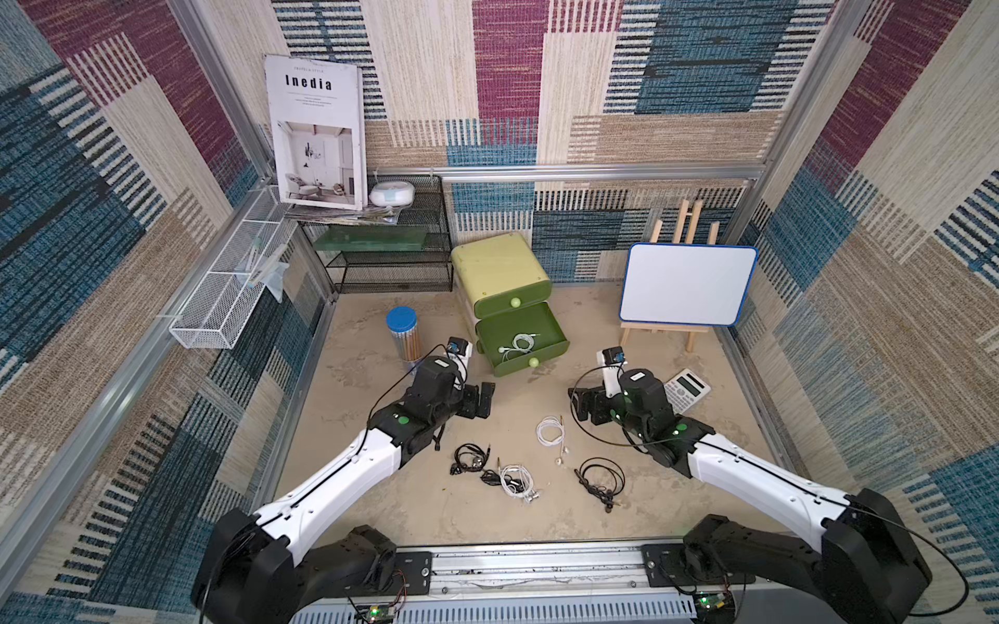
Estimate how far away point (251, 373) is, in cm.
88.7
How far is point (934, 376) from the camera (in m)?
0.611
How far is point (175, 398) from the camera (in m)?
0.684
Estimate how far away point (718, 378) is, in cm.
103.0
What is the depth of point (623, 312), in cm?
102.6
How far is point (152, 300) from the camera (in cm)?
64.1
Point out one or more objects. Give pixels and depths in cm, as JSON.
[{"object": "green drawer cabinet", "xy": [504, 289], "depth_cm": 92.4}, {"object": "black earphones", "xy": [604, 477], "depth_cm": 86.7}, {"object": "black wire shelf rack", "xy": [412, 254], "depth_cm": 116.5}, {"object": "white wire basket", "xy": [214, 312], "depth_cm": 71.9}, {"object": "white oval device", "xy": [391, 194], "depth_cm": 88.3}, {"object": "Inedia magazine", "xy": [320, 105], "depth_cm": 77.2}]
